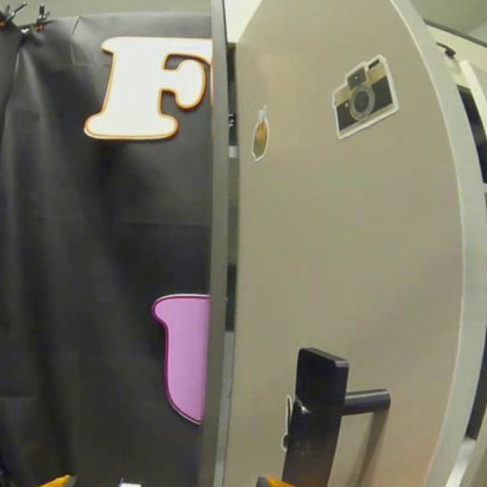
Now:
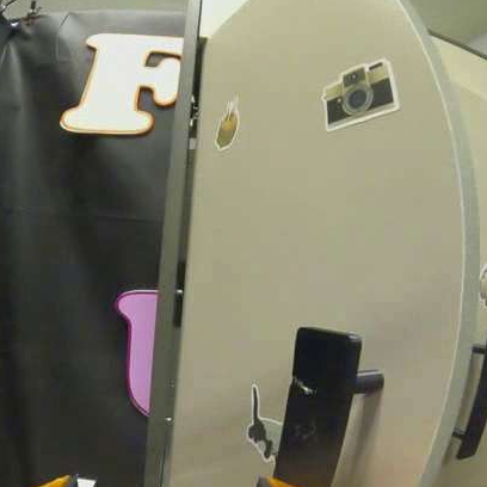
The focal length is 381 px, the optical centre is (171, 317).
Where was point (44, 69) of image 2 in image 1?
[61, 75]
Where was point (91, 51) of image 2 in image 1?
[108, 56]
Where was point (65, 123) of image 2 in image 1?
[88, 130]
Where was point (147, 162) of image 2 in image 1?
[176, 167]
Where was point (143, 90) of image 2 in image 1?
[165, 93]
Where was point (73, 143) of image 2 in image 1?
[98, 150]
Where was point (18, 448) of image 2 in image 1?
[60, 455]
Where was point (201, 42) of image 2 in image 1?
[230, 47]
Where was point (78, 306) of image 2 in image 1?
[114, 312]
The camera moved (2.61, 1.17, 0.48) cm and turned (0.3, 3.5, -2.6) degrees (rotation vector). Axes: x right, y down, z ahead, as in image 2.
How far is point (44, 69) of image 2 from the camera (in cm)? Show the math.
In image 1: (61, 75)
Lens distortion: too large to triangulate
Depth by eye ≈ 62.3 cm
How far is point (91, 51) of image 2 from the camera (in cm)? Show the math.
In image 1: (108, 56)
Lens distortion: too large to triangulate
Depth by eye ≈ 61.1 cm
